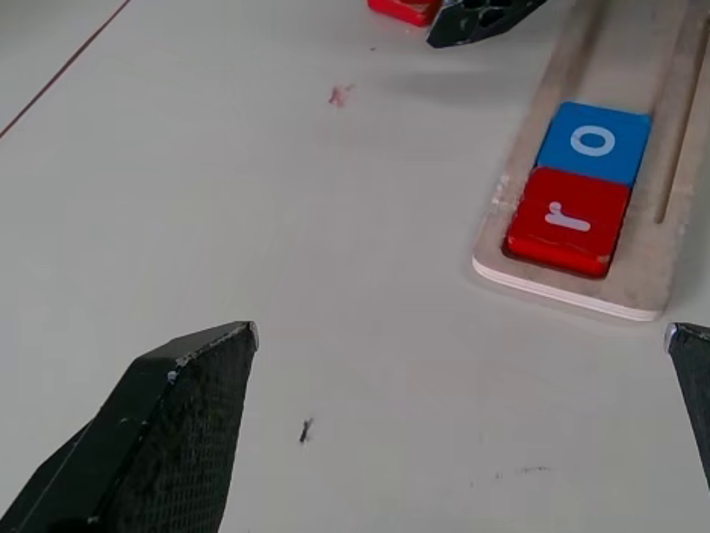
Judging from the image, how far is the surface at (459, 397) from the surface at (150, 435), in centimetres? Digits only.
11.1
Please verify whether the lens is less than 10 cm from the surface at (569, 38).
no
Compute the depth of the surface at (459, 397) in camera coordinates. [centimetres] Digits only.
16.2
